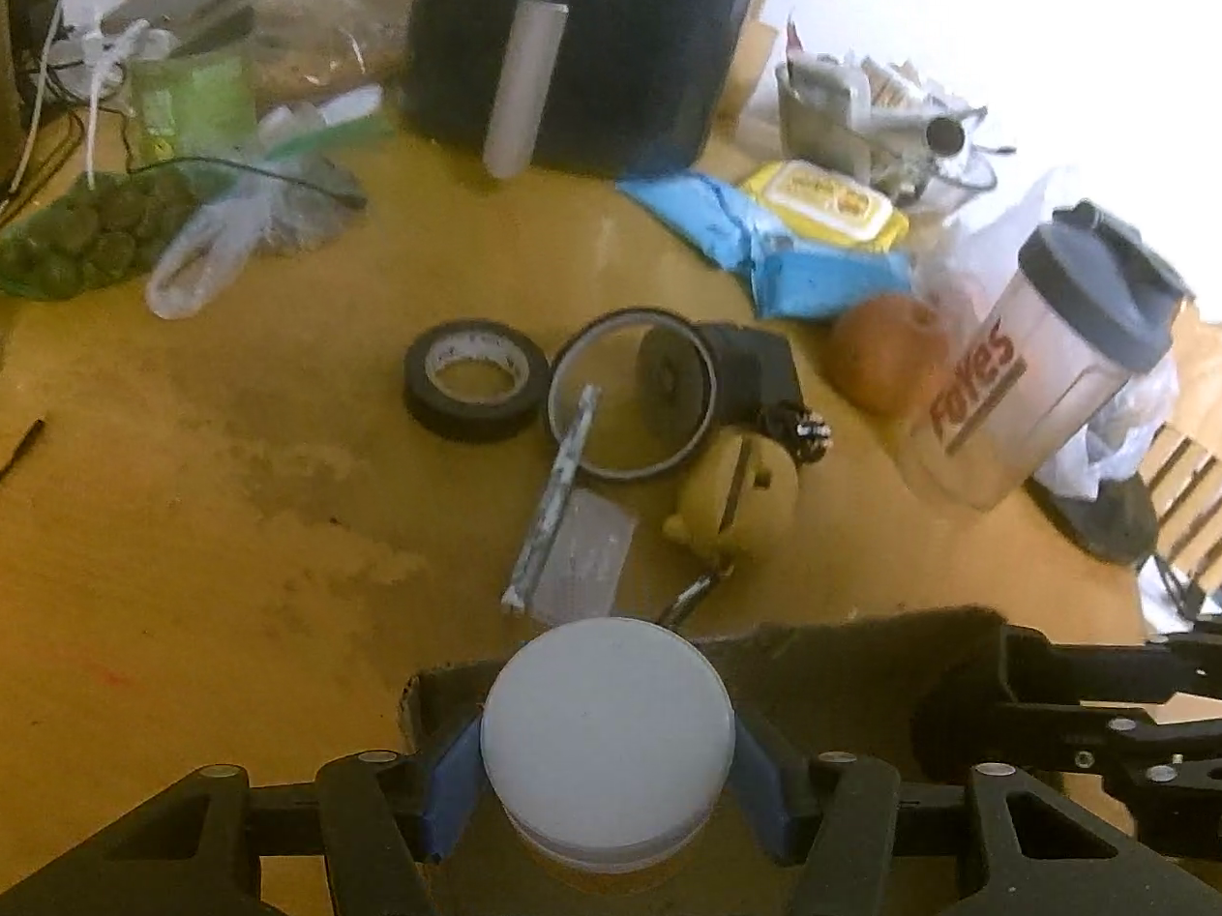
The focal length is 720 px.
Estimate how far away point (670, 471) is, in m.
0.326
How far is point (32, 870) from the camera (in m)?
0.193
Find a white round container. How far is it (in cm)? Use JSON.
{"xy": [607, 726], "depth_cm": 13.4}
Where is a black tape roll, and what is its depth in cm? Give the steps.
Pixel: (446, 412)
Edge pixels: (405, 378), (549, 384)
Size in pixels = √((549 - 405)² + (384 - 378)²) = 144 px
True size ≈ 7.1 cm
Distance from the camera = focal length × true size / size in pixels = 720 × 7.1 / 144 = 35.5 cm
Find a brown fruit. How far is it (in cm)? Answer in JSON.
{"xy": [886, 351], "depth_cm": 39.0}
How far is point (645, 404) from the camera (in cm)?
37.0
